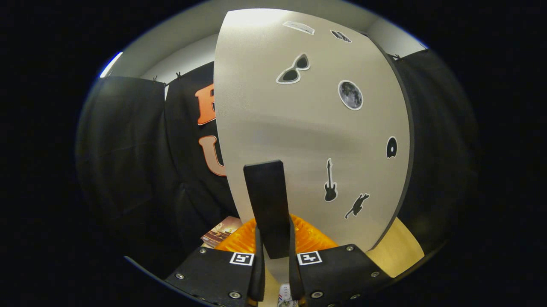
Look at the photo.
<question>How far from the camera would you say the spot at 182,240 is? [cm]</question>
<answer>Estimated at 65.7 centimetres.</answer>
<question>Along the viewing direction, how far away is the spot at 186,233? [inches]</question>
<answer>The depth is 27.8 inches.</answer>
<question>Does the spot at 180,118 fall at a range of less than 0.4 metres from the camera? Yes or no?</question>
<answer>No.</answer>
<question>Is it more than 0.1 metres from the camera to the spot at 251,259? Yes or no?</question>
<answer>No.</answer>
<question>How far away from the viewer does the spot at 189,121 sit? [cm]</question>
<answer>Approximately 78.0 centimetres.</answer>
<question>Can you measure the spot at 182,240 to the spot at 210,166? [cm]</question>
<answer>approx 68.6 centimetres</answer>
